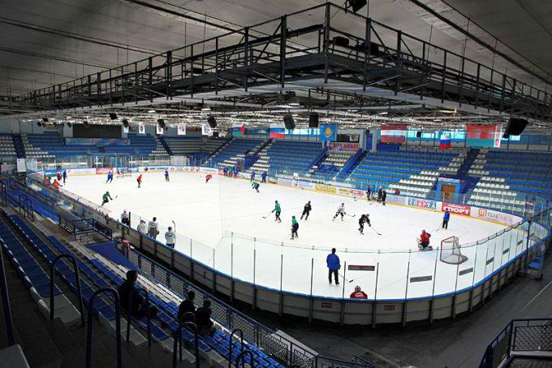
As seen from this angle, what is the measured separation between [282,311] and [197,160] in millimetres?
48481

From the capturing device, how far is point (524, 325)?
10.4m

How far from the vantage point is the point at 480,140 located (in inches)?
1286

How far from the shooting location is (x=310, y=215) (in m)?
23.5

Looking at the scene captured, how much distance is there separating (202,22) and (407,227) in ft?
54.2

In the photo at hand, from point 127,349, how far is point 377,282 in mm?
7671

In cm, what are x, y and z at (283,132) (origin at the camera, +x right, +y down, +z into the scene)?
(96, -644, 4494)

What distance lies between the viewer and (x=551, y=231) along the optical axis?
18.1m

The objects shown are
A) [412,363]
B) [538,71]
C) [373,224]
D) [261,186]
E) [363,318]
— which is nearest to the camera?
[412,363]

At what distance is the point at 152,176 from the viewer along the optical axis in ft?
138

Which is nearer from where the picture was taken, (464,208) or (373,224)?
(373,224)

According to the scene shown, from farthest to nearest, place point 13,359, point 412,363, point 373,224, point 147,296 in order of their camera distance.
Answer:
point 373,224 → point 412,363 → point 147,296 → point 13,359

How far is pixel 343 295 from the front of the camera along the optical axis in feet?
34.0

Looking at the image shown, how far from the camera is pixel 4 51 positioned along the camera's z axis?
11680mm

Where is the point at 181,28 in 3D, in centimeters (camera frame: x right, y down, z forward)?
(-245, -404, 941)

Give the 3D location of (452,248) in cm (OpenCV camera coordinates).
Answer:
(565, 208, 1159)

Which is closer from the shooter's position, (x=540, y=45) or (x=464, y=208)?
(x=540, y=45)

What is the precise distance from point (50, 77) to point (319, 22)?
44.4 ft

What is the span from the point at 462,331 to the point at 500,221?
1524 centimetres

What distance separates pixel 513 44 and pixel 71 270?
12.4 m

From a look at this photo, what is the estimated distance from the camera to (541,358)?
6906 mm

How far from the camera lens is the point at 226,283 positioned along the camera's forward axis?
11773mm

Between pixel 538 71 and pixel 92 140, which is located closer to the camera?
pixel 538 71
